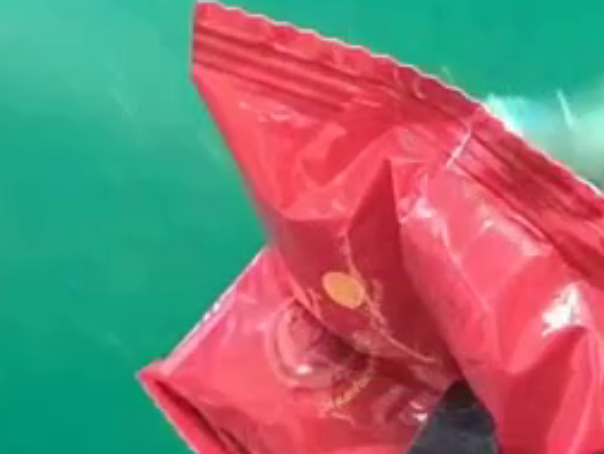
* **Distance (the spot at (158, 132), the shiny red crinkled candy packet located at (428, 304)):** 6.1 inches
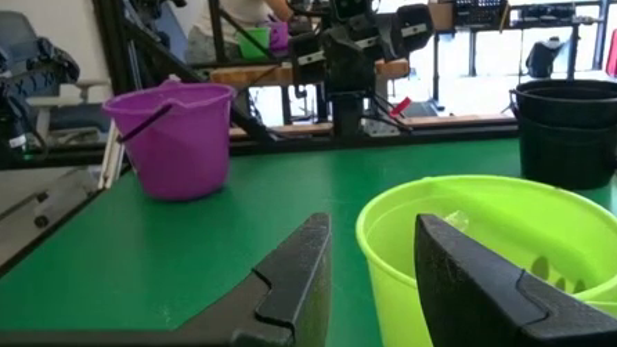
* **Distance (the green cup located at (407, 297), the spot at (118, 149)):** 25.5 inches
